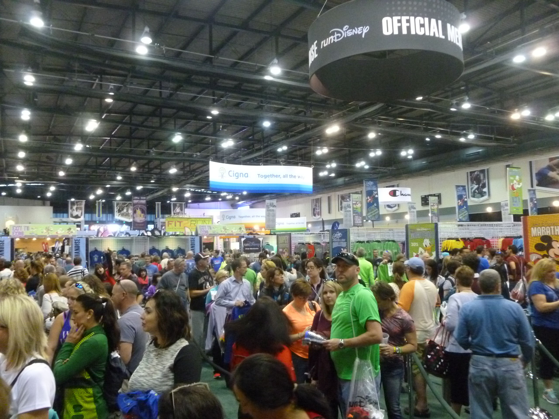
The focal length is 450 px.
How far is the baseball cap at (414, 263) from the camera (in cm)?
513.0
